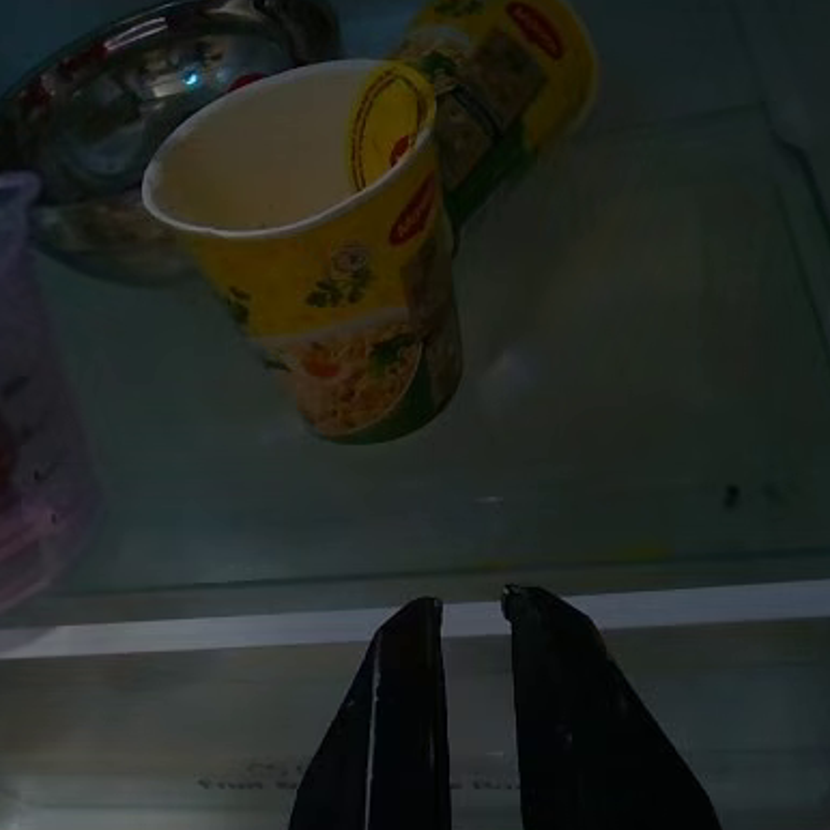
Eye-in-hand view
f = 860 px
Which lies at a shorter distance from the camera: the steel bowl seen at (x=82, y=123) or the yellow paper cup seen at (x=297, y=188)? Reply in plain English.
In the depth comparison of the steel bowl seen at (x=82, y=123) and the yellow paper cup seen at (x=297, y=188), the closer one is the yellow paper cup.

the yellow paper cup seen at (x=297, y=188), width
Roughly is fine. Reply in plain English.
In reality, the yellow paper cup seen at (x=297, y=188) is 79 millimetres wide.

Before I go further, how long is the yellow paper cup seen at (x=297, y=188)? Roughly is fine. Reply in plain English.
The longest measurement of the yellow paper cup seen at (x=297, y=188) is around 122 millimetres.

